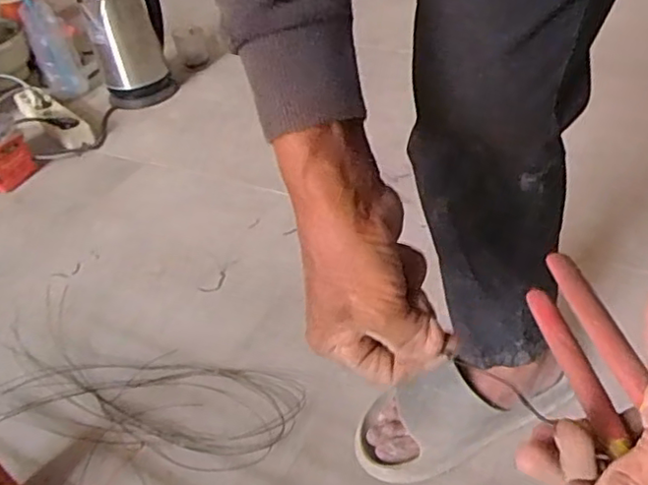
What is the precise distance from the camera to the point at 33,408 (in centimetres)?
78.6

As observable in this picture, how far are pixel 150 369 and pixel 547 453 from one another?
63.7 cm

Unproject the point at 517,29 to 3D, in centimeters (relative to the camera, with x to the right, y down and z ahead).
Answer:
(11.9, -13.1, 38.5)

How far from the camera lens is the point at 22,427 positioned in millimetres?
763

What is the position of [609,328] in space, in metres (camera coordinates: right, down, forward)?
(0.141, 0.042, 0.300)

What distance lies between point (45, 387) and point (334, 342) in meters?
0.595

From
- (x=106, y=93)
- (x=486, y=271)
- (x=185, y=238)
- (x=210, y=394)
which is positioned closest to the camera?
(x=486, y=271)

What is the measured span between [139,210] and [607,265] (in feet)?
2.522

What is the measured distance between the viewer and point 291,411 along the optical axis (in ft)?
2.392

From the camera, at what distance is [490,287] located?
1.799 ft

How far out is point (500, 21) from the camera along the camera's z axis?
38.4 cm

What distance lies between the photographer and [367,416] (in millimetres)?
705

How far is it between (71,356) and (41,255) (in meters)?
0.268

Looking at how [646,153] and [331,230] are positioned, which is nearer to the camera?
[331,230]

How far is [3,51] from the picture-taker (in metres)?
1.461

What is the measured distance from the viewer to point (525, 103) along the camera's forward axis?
1.352 feet

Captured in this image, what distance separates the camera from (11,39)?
1508 millimetres

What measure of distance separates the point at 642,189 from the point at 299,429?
715mm

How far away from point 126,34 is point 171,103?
0.514 ft

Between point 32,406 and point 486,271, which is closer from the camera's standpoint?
point 486,271

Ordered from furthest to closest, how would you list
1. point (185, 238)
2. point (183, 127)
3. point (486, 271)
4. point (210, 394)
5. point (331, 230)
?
point (183, 127) > point (185, 238) > point (210, 394) > point (486, 271) > point (331, 230)

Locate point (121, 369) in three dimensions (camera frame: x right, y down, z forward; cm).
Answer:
(-25.6, 16.3, 82.7)
